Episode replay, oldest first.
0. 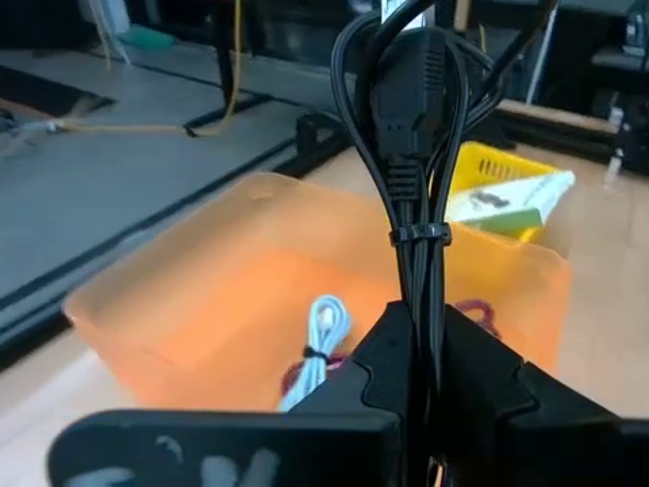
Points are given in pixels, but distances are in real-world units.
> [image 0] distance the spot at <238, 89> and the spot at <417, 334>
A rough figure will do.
~361 cm
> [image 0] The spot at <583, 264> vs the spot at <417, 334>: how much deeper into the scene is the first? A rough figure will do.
~28 cm
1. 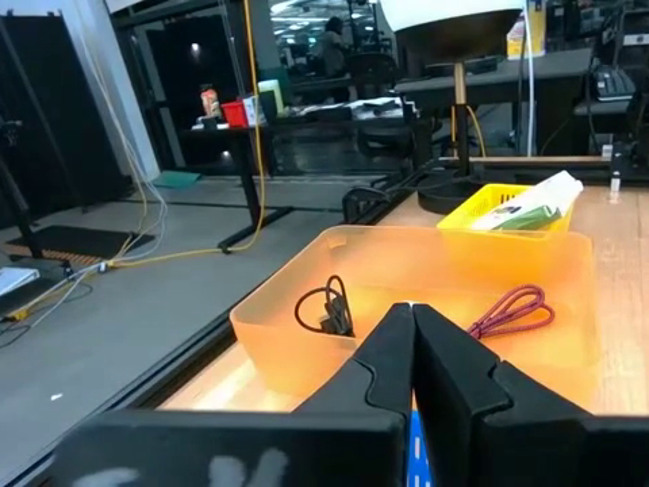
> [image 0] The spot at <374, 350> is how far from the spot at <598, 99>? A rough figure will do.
~93 cm
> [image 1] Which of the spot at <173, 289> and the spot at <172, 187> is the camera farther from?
the spot at <172, 187>
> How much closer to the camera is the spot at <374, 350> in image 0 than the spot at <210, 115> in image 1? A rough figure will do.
274 cm
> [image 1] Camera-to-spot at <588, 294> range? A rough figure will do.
~31 cm
